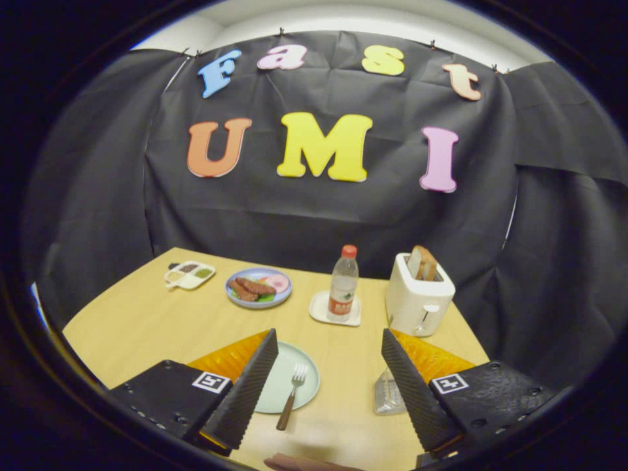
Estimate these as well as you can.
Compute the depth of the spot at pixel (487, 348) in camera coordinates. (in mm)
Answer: 566 millimetres
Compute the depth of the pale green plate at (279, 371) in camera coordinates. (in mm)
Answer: 323 millimetres
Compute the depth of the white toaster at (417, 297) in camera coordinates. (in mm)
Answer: 377 millimetres
